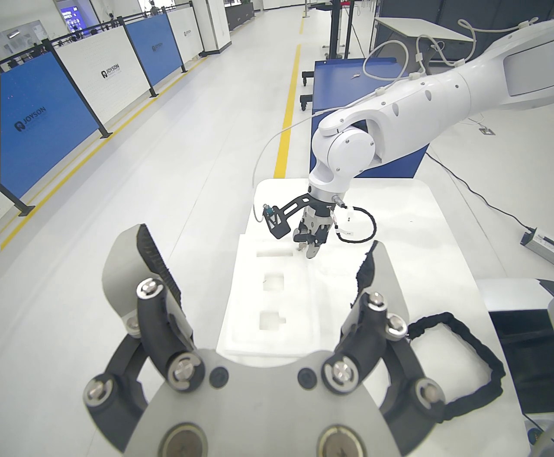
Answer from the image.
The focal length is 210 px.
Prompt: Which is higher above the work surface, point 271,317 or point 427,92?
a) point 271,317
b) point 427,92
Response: b

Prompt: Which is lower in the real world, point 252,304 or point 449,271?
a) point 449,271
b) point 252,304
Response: a

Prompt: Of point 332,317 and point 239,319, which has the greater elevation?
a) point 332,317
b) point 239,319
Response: b

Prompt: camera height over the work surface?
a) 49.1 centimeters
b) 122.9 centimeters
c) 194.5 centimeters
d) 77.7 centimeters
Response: a

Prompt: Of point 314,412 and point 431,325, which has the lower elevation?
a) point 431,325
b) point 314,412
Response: a

